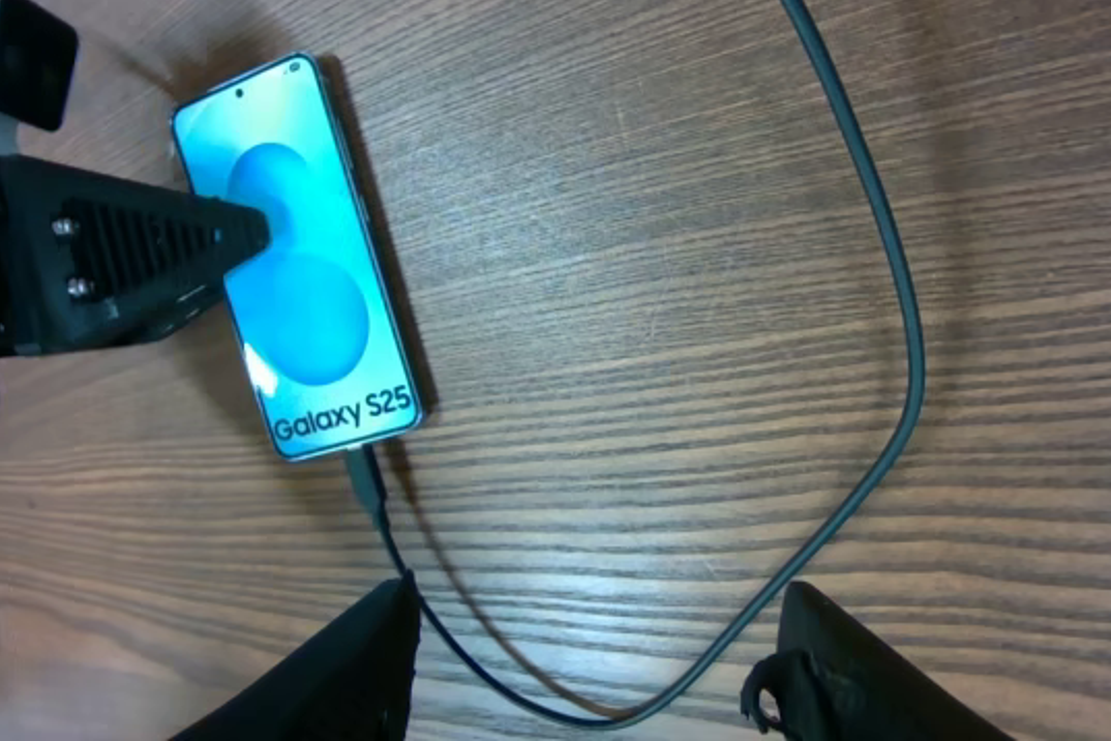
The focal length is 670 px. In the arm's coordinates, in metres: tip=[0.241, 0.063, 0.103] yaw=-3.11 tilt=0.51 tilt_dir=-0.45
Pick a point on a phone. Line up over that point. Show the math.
Phone: at (257, 133)
Spot straight below the gripper: (774, 416)
Gap right in the image ≈ -0.194 m
Gap up in the image ≈ 0.089 m
Image right, in the arm's axes = (cos(yaw), sin(yaw)) = (cos(-3.11), sin(-3.11)) = (-1.000, -0.032)
Image up, in the arm's axes = (-sin(yaw), cos(yaw)) = (0.032, -1.000)
Move = gap right × image right + gap up × image up = -0.194 × (-1.000, -0.032) + 0.089 × (0.032, -1.000) = (0.197, -0.083) m
Target = tip + move = (0.241, 0.063) + (0.197, -0.083) = (0.438, -0.020) m
Distance to move = √(0.197² + (-0.083)²) = 0.214 m
Lined up to begin with (within 0.02 m)? 0.214 ≥ 0.02, so no
